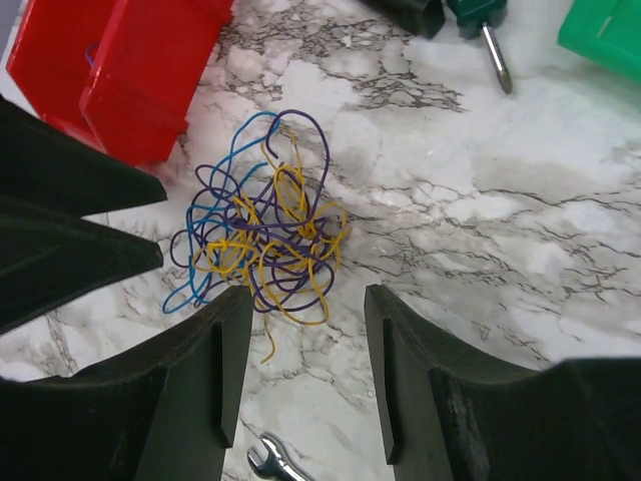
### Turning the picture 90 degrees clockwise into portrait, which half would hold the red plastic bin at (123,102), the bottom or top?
top

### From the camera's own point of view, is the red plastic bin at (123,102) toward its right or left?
left

